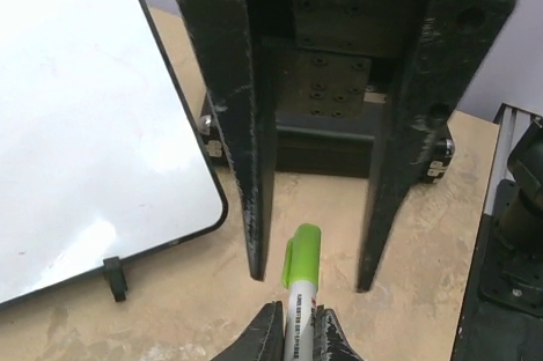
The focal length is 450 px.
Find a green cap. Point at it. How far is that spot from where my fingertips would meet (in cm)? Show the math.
Where the fingertips would meet: at (299, 318), depth ≈ 14.8 cm
Green cap: at (302, 248), depth ≈ 17.9 cm
Forward = object depth − fingertip depth = 17.9 − 14.8 = 3.1 cm
Right of the fingertips ≈ -0.1 cm
Down from the fingertips ≈ -2.3 cm
Total distance = √(forward² + right² + down²) = √(3.1² + (-0.1)² + (-2.3)²) = 3.9 cm
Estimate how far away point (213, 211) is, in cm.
43.0
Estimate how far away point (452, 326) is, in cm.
43.8
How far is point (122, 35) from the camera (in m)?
0.419
